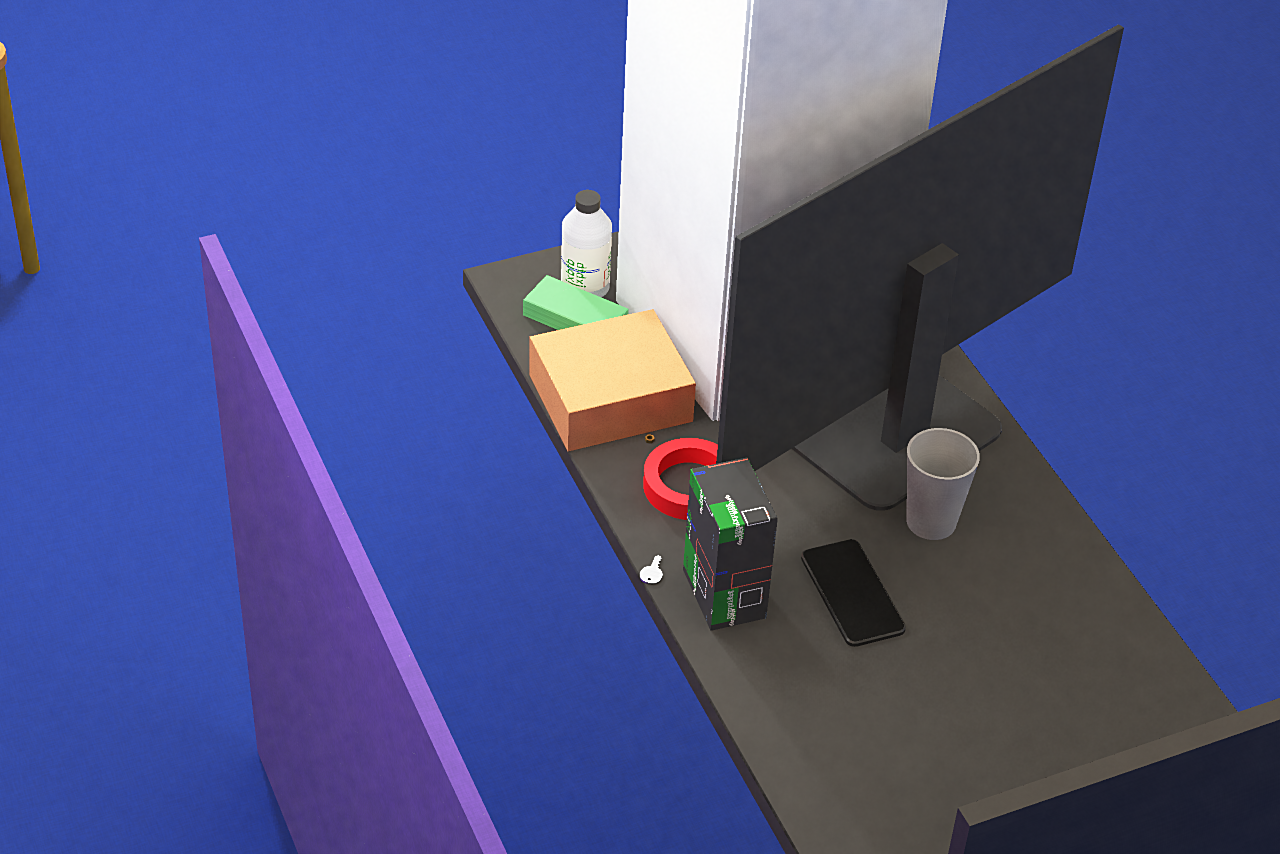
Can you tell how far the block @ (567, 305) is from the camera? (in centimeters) About 295 centimetres.
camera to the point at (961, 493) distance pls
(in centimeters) About 267 centimetres.
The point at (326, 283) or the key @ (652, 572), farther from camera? The point at (326, 283).
